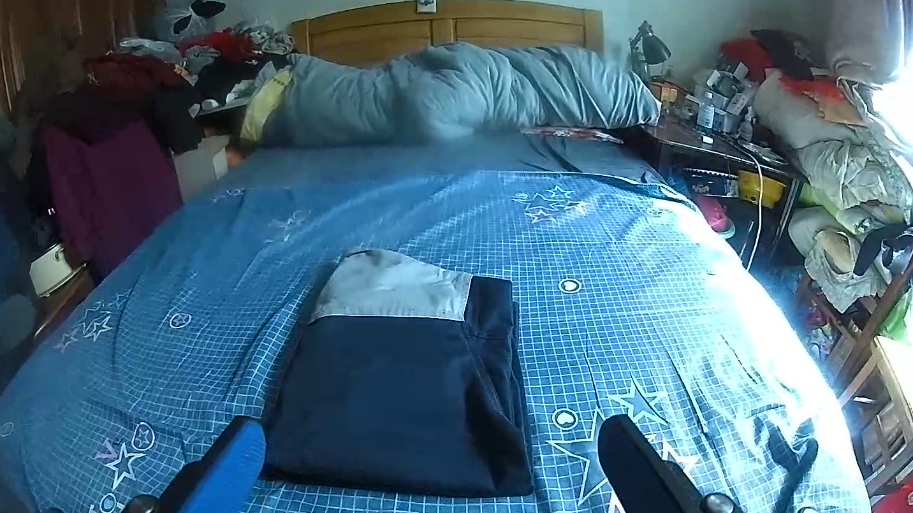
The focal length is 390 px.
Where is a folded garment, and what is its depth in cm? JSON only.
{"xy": [403, 381], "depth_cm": 38.5}
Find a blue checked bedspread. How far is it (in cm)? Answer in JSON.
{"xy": [594, 228], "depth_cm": 67.7}
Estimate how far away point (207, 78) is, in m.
1.244
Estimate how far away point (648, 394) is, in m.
0.372
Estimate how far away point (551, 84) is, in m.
1.095
